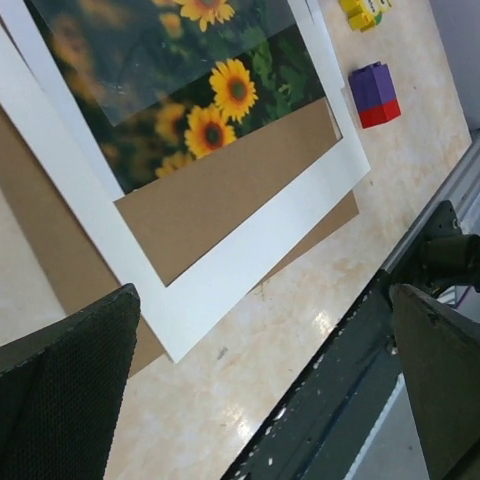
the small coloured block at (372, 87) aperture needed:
4.2 cm
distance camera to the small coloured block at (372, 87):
45.1 cm
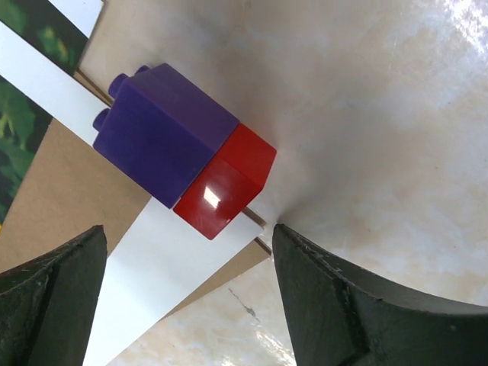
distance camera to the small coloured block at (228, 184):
11.0 cm
